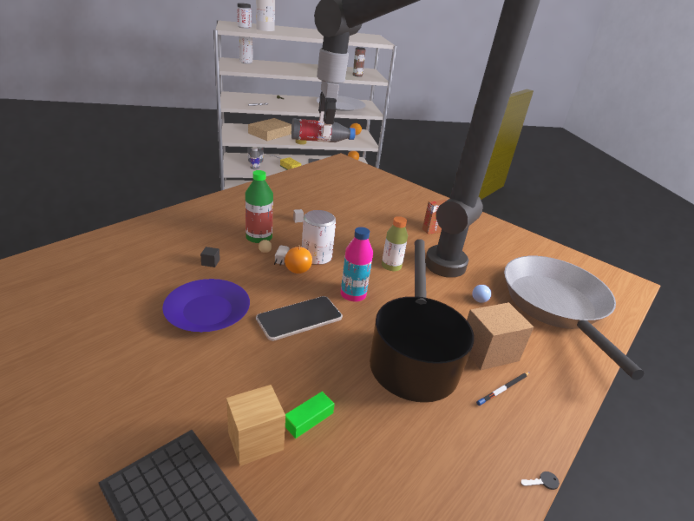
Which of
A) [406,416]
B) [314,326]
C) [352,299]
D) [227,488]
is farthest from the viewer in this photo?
[352,299]

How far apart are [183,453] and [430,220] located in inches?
33.15

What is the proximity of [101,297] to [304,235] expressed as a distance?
43.3 cm

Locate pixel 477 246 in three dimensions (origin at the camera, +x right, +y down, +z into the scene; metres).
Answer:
(0.349, -0.038, 1.248)

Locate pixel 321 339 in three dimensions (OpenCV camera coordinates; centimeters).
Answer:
(-4.9, 15.0, 88.4)

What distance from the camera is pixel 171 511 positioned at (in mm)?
578

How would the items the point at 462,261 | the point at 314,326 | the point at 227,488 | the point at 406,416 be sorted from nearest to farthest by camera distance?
the point at 227,488 → the point at 406,416 → the point at 314,326 → the point at 462,261

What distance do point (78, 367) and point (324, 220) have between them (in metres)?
0.552

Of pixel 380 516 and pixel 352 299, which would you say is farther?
pixel 352 299

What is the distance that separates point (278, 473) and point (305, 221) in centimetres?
54.9

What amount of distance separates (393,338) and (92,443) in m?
0.523

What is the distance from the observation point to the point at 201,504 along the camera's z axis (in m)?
0.589

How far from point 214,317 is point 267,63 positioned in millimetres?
1916

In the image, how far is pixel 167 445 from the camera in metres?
0.654

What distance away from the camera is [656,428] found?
1.589 meters

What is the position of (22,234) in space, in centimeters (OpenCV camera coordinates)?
(-150.1, -12.2, 215.5)

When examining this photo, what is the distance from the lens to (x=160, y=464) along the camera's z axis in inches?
24.65

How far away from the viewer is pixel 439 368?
73.9 cm

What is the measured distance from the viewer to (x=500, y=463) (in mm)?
703

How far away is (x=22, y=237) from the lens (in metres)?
2.132

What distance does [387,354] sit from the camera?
764 mm

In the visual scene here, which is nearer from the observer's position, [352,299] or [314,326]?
[314,326]

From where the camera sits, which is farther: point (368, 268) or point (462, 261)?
point (462, 261)
